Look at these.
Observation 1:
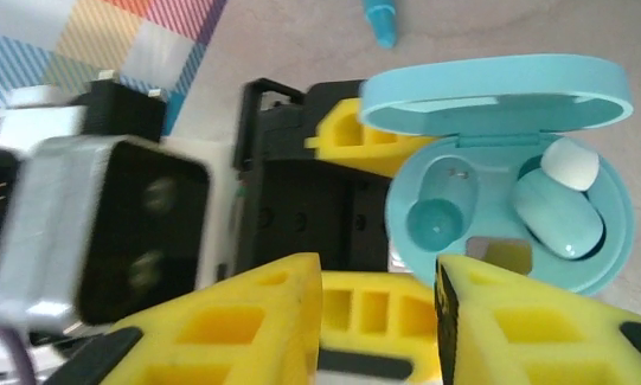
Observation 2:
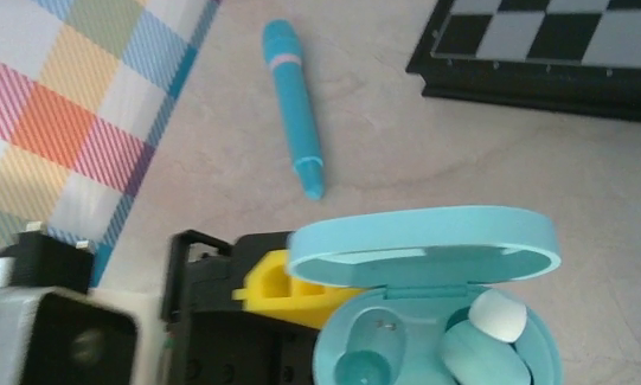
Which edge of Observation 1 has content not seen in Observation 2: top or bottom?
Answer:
Bottom
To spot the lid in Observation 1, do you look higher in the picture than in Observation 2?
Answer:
Yes
